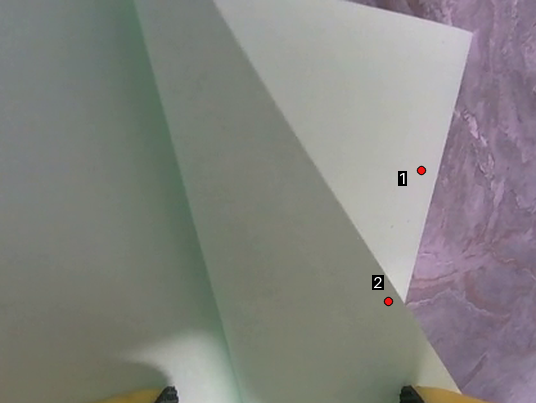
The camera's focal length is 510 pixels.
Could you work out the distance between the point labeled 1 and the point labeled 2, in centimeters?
4.8

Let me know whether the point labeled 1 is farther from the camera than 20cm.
No.

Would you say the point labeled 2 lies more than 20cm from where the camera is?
No.

